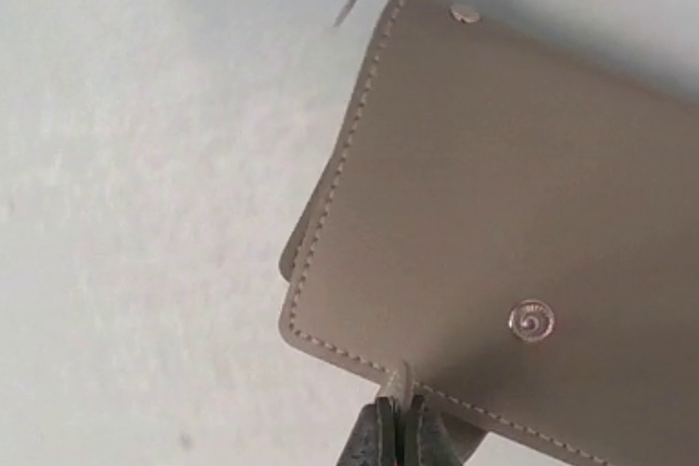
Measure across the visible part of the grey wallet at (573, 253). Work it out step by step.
Physical span ≈ 7.3 cm
Opposite edges: (501, 431), (642, 84)
Apparent span = √((642 − 501)² + (431 − 84)²) = 375 px
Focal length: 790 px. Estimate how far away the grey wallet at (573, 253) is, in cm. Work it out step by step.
Distance = focal length × physical span / apparent span = 790 × 7.3 / 375 = 15.4 cm
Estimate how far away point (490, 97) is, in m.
0.155
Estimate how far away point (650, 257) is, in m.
0.152
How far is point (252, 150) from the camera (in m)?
0.200
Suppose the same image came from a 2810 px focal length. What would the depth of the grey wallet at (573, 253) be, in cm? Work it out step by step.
Distance = focal length × physical span / apparent span = 2810 × 7.3 / 375 = 54.7 cm
